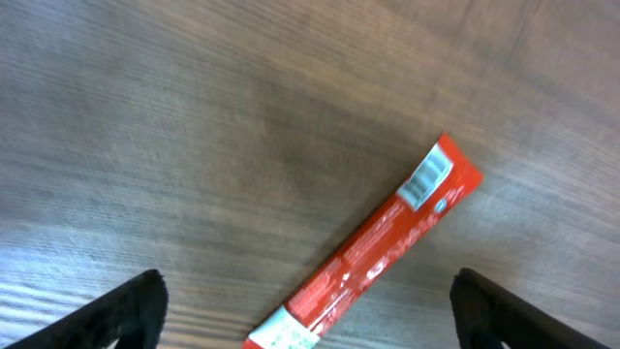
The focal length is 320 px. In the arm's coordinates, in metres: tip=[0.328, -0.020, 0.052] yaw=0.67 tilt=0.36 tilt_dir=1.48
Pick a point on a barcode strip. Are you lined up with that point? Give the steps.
Barcode strip: pixel (431, 173)
Going straight down, the gripper lands at: (277, 218)
Gap right in the image ≈ 0.079 m
Gap up in the image ≈ 0.021 m
Image right, in the arm's axes = (cos(yaw), sin(yaw)) = (cos(0.67), sin(0.67)) = (0.784, 0.621)
Image up, in the arm's axes = (-sin(yaw), cos(yaw)) = (-0.621, 0.784)
Move = gap right × image right + gap up × image up = 0.079 × (0.784, 0.621) + 0.021 × (-0.621, 0.784) = (0.049, 0.066) m
Target = tip + move = (0.328, -0.020) + (0.049, 0.066) = (0.377, 0.046) m
Length of the move = √(0.049² + 0.066²) = 0.082 m
Lined up (within 0.02 m)? 0.082 ≥ 0.02, so no
